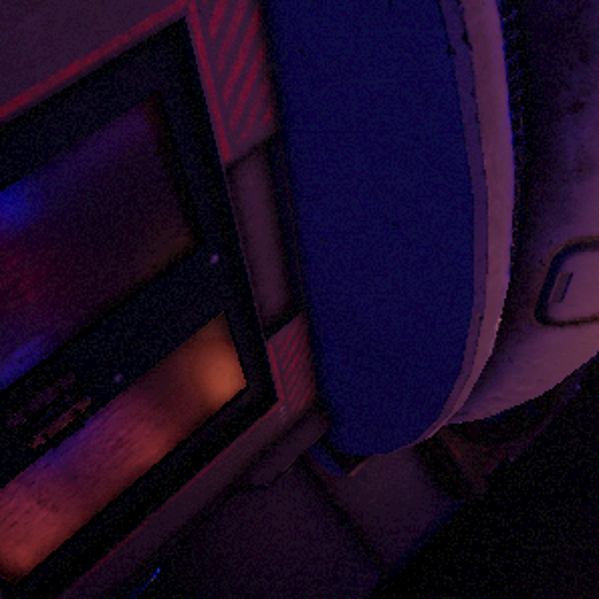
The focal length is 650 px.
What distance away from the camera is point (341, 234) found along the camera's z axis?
3.36 meters

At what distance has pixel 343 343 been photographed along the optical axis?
4.13m

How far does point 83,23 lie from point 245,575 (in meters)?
9.85

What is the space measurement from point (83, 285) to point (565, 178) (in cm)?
214

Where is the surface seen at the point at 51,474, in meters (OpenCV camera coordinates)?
(-1.37, 0.97, 3.41)

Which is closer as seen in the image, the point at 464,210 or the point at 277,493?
the point at 464,210

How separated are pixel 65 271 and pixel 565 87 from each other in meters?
2.15

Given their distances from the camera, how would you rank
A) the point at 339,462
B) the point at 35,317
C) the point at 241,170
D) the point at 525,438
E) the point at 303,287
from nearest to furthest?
the point at 35,317
the point at 241,170
the point at 303,287
the point at 339,462
the point at 525,438

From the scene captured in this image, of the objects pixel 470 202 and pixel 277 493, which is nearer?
pixel 470 202

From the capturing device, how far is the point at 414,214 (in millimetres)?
2830

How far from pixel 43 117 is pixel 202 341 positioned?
1.75 metres

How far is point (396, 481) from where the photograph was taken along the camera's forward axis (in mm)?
11779

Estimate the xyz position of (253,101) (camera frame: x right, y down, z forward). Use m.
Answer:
(-0.22, -0.87, 2.97)

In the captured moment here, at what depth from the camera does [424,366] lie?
3546mm

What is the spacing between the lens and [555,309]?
341cm

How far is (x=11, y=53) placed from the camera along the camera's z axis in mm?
2080

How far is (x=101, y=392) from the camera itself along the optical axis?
331 cm

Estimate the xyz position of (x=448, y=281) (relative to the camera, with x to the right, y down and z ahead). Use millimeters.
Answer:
(653, -67, 2934)

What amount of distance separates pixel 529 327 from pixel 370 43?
1839mm

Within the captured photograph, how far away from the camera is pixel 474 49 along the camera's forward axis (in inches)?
87.0

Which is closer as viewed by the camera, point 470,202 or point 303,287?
point 470,202

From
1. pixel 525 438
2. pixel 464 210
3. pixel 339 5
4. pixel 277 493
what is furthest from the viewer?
pixel 525 438

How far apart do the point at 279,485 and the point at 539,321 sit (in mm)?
8049
